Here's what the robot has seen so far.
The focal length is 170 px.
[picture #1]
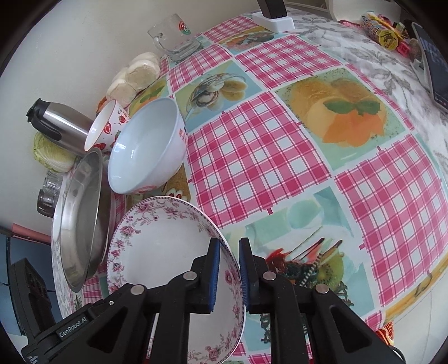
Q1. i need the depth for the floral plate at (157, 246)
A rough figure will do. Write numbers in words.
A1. Seventeen centimetres

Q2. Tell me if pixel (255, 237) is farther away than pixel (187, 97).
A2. No

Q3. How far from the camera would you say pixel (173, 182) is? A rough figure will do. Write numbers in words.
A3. Nineteen centimetres

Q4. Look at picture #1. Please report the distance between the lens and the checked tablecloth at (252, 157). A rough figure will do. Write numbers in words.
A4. Sixteen centimetres

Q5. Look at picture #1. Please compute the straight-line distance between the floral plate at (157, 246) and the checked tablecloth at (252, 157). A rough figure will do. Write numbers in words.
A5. Thirteen centimetres

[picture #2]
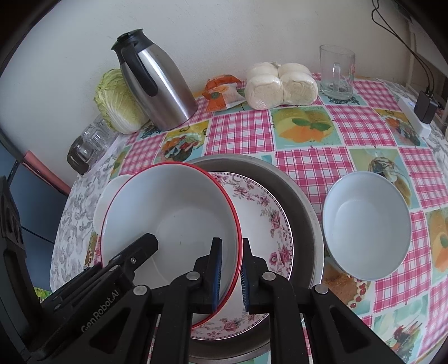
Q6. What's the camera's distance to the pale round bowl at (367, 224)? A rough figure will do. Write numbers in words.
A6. Fifteen centimetres

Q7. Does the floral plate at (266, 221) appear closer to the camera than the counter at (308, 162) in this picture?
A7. Yes

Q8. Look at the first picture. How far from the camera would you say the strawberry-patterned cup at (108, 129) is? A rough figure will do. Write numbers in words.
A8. Twenty-two centimetres

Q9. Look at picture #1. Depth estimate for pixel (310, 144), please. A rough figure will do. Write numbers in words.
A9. Fourteen centimetres

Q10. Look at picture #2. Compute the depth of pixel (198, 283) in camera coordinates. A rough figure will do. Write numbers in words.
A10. Seven centimetres

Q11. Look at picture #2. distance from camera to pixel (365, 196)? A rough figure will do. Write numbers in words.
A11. Fifteen centimetres

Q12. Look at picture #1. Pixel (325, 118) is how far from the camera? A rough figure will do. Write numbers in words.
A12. Fourteen centimetres

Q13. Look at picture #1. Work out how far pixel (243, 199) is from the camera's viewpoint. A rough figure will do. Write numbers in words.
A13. Fifteen centimetres

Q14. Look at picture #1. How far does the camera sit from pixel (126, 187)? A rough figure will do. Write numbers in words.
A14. Sixteen centimetres

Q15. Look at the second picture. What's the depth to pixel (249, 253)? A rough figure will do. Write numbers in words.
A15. Nine centimetres

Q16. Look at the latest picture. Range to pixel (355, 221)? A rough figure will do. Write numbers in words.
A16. Fifteen centimetres

